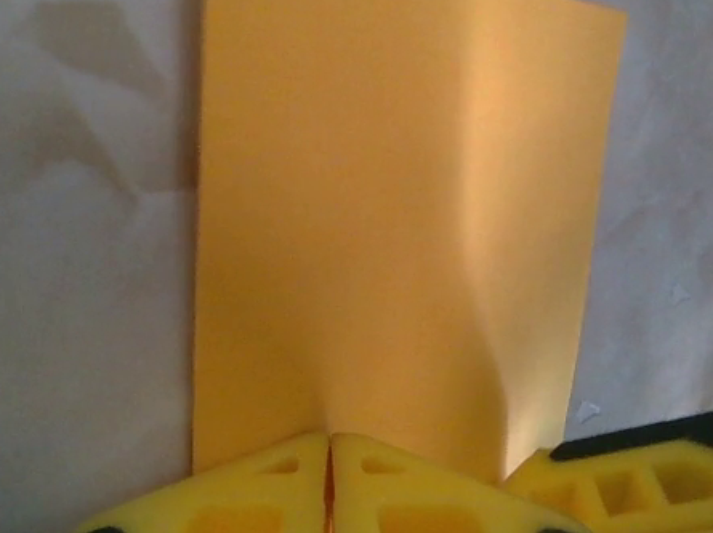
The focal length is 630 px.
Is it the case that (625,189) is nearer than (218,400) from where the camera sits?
No

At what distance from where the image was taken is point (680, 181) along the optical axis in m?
0.17

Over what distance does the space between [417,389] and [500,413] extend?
1.20 inches

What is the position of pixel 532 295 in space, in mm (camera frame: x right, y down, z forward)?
(35, 6, 128)

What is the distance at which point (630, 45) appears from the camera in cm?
13.3

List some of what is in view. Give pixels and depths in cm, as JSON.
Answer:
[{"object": "sheet", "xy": [399, 197], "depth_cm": 9.3}]

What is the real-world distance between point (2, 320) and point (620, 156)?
127 millimetres

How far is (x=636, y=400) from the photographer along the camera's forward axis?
182 millimetres

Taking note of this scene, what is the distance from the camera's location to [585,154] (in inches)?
5.07

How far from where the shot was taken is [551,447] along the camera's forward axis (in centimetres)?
15.0

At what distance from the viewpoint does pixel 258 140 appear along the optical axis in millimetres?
74

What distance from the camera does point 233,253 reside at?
75 mm

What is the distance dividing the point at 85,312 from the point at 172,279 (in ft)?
0.03

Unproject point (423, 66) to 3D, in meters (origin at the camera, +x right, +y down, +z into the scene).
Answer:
(0.010, -0.029, 0.090)

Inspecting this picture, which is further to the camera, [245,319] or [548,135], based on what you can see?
[548,135]

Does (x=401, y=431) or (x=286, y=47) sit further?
(x=401, y=431)

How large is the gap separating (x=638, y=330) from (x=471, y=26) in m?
0.11

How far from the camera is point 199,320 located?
7.5 centimetres
